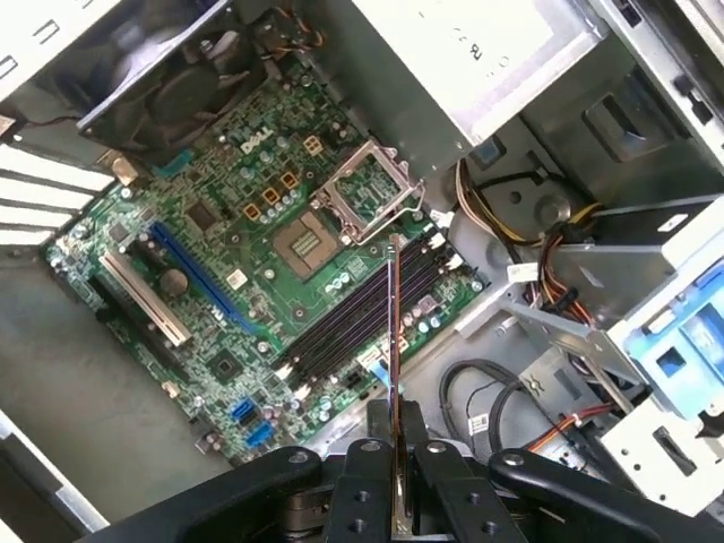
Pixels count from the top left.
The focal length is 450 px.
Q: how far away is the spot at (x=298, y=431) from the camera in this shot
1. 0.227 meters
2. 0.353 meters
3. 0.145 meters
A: 2
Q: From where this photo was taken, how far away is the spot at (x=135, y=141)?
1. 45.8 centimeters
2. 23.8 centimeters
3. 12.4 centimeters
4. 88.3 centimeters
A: 2
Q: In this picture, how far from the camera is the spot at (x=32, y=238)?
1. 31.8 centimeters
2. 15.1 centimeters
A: 1
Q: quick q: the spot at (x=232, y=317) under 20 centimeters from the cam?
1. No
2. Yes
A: 1
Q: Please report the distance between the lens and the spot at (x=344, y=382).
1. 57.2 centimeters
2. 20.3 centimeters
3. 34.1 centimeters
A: 3
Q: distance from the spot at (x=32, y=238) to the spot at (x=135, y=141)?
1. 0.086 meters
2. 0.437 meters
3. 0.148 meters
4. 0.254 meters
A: 3
